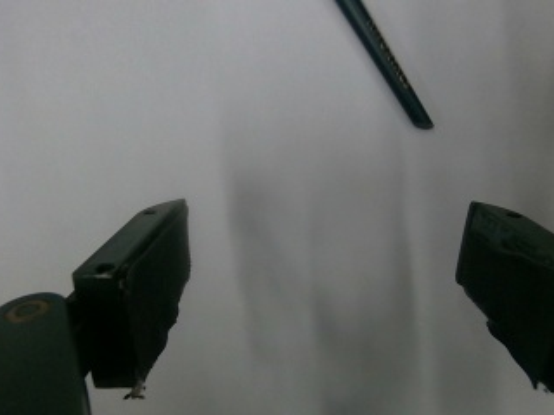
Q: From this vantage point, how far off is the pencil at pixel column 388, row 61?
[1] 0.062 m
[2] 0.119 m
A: 2
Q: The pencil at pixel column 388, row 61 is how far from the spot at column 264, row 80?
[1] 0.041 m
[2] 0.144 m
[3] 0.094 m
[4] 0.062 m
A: 1
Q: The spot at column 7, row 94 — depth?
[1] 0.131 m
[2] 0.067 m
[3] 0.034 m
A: 1
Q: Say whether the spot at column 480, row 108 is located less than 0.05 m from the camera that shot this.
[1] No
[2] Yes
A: 1
